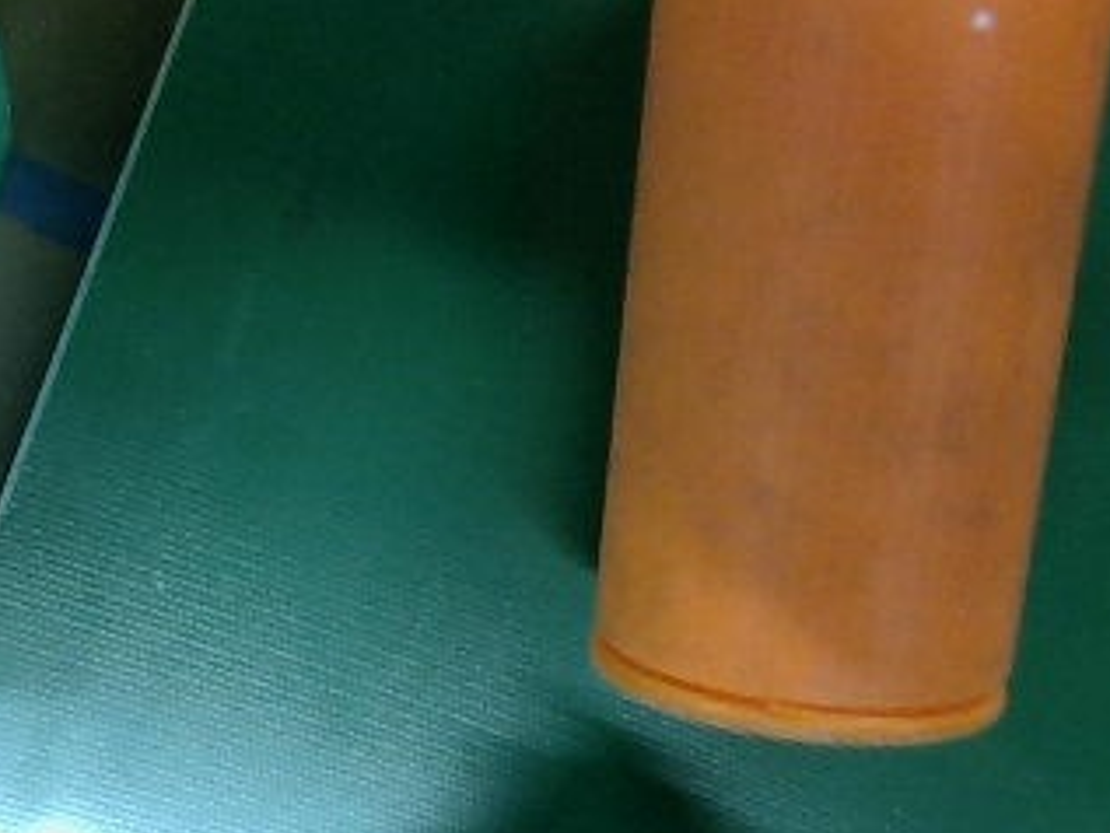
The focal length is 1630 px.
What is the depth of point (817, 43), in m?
0.149
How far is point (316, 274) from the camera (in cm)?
18.8
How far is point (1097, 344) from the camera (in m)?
0.194
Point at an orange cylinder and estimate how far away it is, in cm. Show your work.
Pixel: (877, 68)
Edges: (630, 283), (1064, 338)
Size in the image = √((1064 − 630)² + (338 − 283)²) = 437 px
True size ≈ 4.3 cm
Depth = focal length × true size ÷ size in the image = 1630 × 4.3 ÷ 437 = 16.0 cm
